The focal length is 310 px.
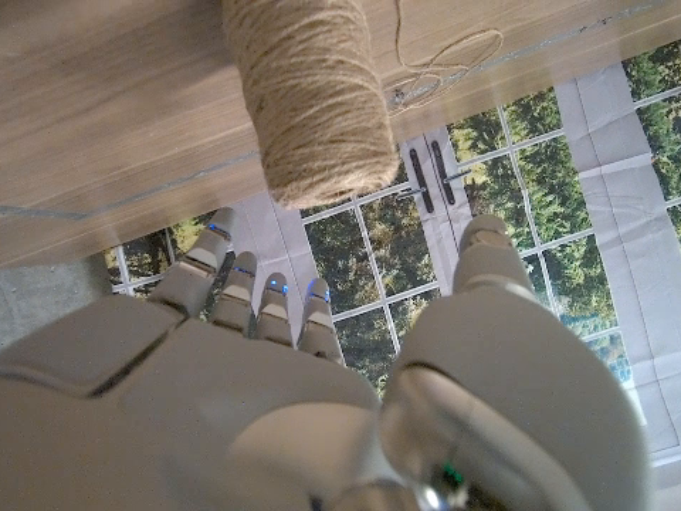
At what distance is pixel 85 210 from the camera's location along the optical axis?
1.195ft

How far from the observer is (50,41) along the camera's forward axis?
0.458 ft

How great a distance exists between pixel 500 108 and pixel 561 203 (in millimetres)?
221

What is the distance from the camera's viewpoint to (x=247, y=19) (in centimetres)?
13.7

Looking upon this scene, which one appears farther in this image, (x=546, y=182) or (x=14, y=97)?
(x=546, y=182)

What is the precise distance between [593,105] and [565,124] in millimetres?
68

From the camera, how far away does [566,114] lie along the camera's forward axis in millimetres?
692

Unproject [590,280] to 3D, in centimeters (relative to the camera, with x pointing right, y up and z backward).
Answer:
(51.7, -5.0, -69.4)

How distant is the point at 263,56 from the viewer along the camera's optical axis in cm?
13.6

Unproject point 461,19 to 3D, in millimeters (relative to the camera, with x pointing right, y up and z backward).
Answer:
(97, 177, -270)

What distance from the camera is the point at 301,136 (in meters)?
0.135

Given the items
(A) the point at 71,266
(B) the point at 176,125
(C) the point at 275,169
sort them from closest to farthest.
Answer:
(C) the point at 275,169, (B) the point at 176,125, (A) the point at 71,266

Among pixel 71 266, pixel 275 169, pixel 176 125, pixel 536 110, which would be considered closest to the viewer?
pixel 275 169

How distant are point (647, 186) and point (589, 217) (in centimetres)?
13.2

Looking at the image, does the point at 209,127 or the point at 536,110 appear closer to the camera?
the point at 209,127

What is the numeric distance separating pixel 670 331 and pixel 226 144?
0.923 metres

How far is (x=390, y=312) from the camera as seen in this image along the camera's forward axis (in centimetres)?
67.1

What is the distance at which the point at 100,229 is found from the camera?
464 mm

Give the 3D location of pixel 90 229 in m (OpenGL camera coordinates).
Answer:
(-0.374, 0.036, -0.445)

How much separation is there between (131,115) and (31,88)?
61 millimetres

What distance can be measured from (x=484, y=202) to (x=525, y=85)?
19.7 centimetres

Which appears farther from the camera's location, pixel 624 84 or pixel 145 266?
pixel 624 84

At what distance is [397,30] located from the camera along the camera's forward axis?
24.5cm
